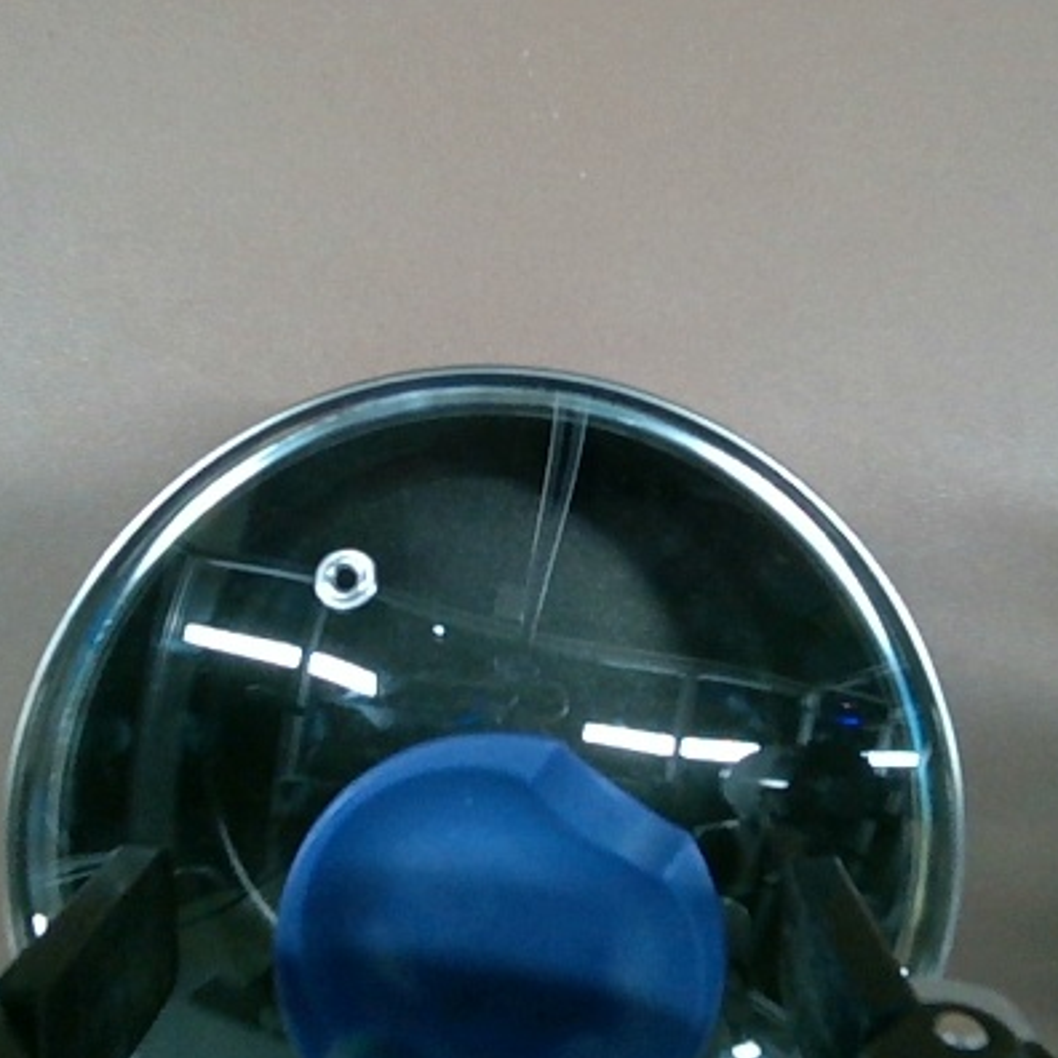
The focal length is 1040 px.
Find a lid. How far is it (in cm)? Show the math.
Position in the image: (492, 551)
Endpoints: (14, 764), (951, 755)
Size in pixels = sqrt((951 - 14)^2 + (764 - 755)^2) = 937 px
Real size: about 16.5 cm
Depth = focal length * real size / size in pixels = 1040 * 16.5 / 937 = 18.3 cm
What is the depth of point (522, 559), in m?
0.201
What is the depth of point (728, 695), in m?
0.194
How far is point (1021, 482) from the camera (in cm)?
27.5
